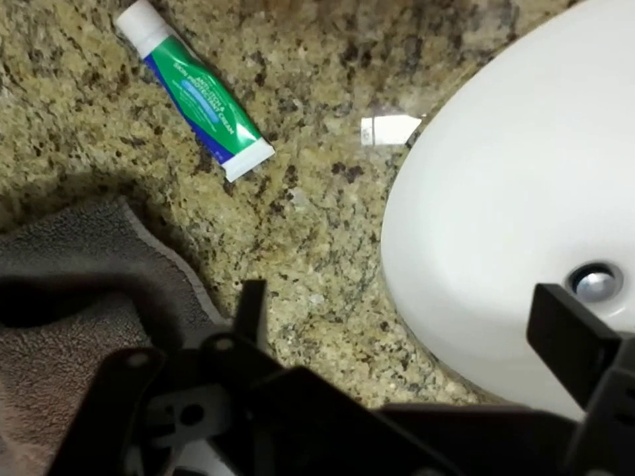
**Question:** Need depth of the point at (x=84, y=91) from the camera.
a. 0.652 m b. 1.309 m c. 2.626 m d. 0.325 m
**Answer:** d

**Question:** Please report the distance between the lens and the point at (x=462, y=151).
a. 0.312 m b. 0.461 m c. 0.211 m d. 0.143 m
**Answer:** a

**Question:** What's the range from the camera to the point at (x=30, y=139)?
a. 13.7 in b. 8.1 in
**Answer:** a

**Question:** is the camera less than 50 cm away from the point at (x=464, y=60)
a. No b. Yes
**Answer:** b

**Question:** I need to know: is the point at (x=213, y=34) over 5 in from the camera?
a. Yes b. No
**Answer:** a

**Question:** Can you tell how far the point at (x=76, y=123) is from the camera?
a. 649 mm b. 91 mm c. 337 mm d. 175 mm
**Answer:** c

